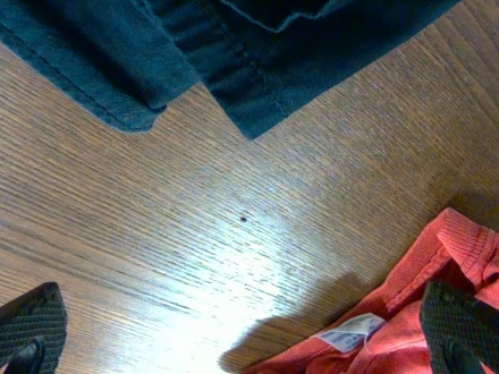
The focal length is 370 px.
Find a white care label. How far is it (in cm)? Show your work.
Pixel: (352, 333)
Endpoints: (329, 344), (383, 319)
Size in the image = √((383 − 329)² + (344 − 319)²) = 60 px
Actual size ≈ 3.2 cm
Depth = focal length × actual size / size in the image = 370 × 3.2 / 60 = 19.7 cm
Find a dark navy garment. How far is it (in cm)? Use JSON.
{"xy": [129, 32], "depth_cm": 8.9}
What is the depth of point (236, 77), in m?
0.087
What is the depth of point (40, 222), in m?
0.148
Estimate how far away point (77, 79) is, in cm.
9.4
